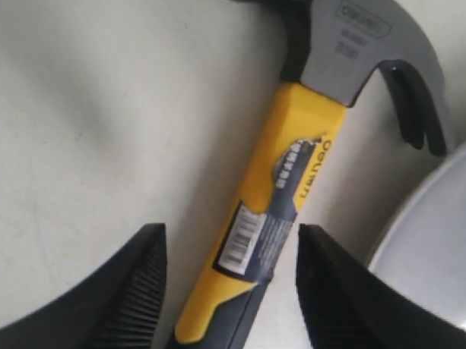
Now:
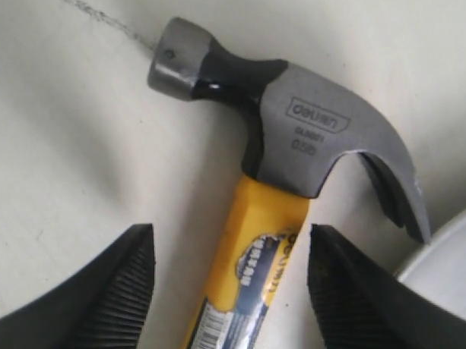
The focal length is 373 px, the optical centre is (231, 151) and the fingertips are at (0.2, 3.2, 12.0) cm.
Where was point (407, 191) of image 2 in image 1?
[435, 102]
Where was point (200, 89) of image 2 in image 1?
out of view
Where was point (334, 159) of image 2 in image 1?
[373, 66]
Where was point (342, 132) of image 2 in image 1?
[383, 38]
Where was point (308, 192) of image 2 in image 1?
[345, 99]
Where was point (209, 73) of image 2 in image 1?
out of view
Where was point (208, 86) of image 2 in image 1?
out of view
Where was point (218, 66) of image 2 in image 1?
out of view
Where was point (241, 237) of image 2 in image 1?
[279, 141]
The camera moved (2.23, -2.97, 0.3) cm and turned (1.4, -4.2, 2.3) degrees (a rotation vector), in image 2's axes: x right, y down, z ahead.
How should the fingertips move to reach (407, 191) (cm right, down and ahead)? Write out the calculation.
Same point in image 1: (435, 102)
Lens distortion: small
Corrected for the turn = (435, 102) rotated by (-1.4, 4.2, -2.3) degrees = (469, 100)
Disparity in y = 100 - 191 = -91 px
Pixels from centre = 100 - 151 = -51 px
Depth = (focal length × move down - pixels from centre × move ahead) / disparity = (373 × (-2.97) - (-51) × 0.3) / (-91) = (-1107.81 - (-15.3)) / (-91) = -1092.51 / (-91) = 12.0 cm
Right of the camera = (x - centre x) × depth / focal length = (407 - 231) × 12.0 / 373 = 5.7 cm
Down from the camera = (y - centre y) × depth / focal length = (191 - 151) × 12.0 / 373 = 1.3 cm
Offset = (right, down, depth) - fingertips = (5.7, 1.3, 12.0) - (0.2, 3.2, 12.0) = (5.5, -1.9, 0.0) cm
Between the fingers? no
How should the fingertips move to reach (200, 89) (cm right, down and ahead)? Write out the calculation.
Same point in image 1: out of view, so can't triangulate
Depth ≈ 11.0 cm
Right of the camera = (x - centre x) × depth / focal length = (200 - 231) × 11.0 / 373 = -0.9 cm
Down from the camera = (y - centre y) × depth / focal length = (89 - 151) × 11.0 / 373 = -1.8 cm
Offset = (right, down, depth) - fingertips = (-0.9, -1.8, 11.0) - (0.2, 3.2, 12.0) = (-1.1, -5.0, -1.0) cm
Between the fingers? no
